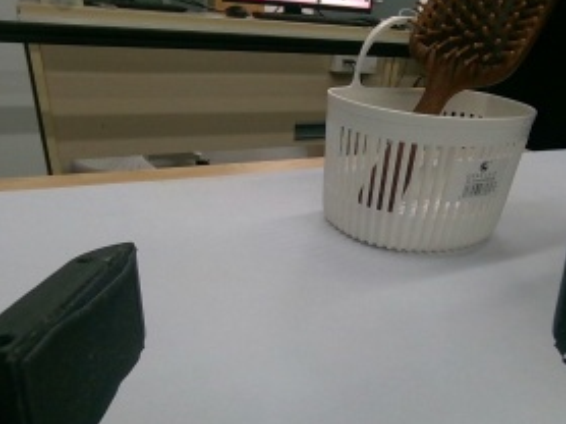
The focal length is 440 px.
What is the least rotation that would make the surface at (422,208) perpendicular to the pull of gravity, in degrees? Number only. 90
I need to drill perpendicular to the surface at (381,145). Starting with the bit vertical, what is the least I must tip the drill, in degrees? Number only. 83
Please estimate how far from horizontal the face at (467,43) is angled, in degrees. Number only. 87
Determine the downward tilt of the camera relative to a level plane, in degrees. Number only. 24
